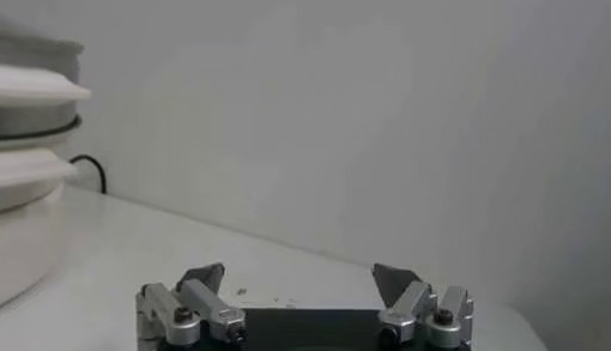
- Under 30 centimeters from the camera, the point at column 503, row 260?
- No.
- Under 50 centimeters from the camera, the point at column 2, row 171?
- Yes.
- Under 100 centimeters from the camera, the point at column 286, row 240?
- Yes.
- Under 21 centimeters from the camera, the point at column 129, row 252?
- No.
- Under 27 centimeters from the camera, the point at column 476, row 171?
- No.
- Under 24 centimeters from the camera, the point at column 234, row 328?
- Yes.
